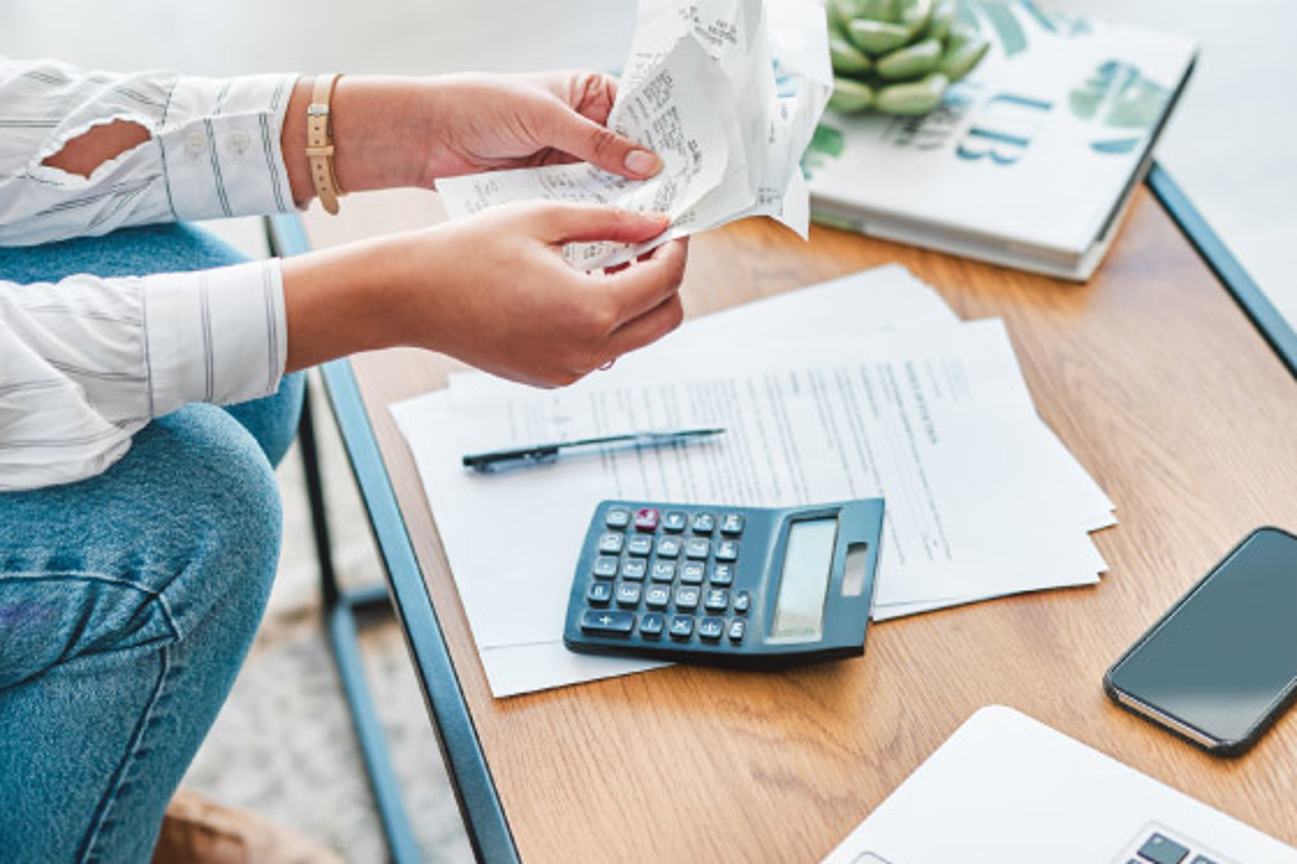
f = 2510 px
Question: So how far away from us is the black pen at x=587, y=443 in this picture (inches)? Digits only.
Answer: 49.6

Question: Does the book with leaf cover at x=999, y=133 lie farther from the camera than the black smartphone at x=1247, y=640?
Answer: yes

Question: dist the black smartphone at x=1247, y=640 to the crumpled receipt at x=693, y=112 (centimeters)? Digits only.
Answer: 35.5

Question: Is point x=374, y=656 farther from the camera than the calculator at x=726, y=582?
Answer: yes

